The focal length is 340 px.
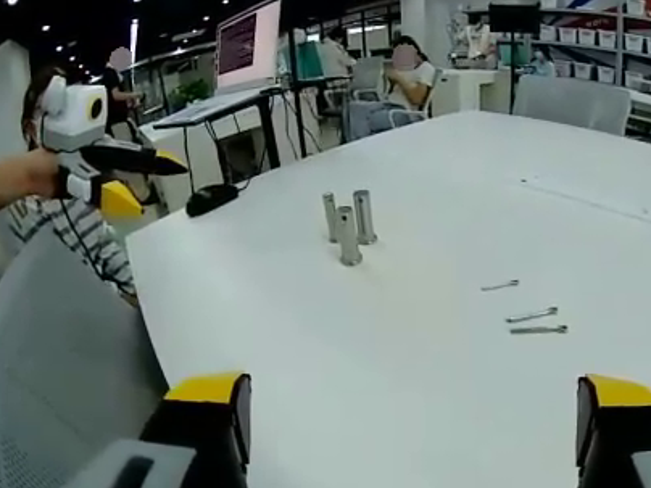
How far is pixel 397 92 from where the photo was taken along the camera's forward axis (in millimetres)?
2310

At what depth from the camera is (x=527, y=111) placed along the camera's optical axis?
0.987 metres

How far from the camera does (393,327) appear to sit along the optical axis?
28.9 cm

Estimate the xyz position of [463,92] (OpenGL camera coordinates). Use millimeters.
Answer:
(1340, 1551, -2999)

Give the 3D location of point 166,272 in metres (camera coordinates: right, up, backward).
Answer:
(-0.227, -0.041, -0.444)

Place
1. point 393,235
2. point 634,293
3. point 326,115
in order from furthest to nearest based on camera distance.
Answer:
point 326,115 > point 393,235 > point 634,293

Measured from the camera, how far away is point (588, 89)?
2.545 ft

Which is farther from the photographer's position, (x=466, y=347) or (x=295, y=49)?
(x=295, y=49)

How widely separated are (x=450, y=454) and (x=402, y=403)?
0.054 meters

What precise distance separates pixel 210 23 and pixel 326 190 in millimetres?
6209

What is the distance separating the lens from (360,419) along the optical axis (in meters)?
0.217

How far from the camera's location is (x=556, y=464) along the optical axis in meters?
0.143

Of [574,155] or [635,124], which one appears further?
[635,124]

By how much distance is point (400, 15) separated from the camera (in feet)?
16.620

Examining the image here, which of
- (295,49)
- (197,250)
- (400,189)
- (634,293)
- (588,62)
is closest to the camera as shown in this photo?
(634,293)

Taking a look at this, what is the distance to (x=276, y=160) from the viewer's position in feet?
3.542

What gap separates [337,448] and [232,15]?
43.20 inches

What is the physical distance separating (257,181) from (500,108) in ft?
12.162

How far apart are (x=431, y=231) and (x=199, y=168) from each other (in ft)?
6.592

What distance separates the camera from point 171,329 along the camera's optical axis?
13.36 inches

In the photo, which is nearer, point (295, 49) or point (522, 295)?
point (522, 295)

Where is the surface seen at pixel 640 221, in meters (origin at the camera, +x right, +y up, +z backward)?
(0.449, 0.030, -0.335)

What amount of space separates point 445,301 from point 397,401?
0.118 m
